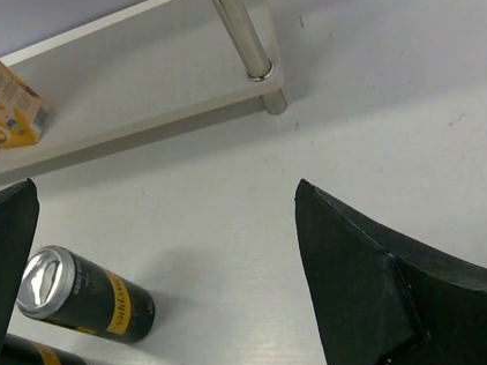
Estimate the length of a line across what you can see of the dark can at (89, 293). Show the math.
Physical size ~ 5.2 cm
Edge pixels: (79, 330), (97, 265)
Size in the image = sqrt((97 - 79)**2 + (330 - 265)**2) = 67 px
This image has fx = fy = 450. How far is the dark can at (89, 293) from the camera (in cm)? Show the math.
Depth = focal length * physical size / size in the image = 450 * 5.2 / 67 = 34.9 cm
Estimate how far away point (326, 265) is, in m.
0.116
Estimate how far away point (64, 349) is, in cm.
47.2
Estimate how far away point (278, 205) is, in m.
0.455
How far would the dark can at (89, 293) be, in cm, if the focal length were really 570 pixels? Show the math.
Depth = focal length * physical size / size in the image = 570 * 5.2 / 67 = 44.2 cm
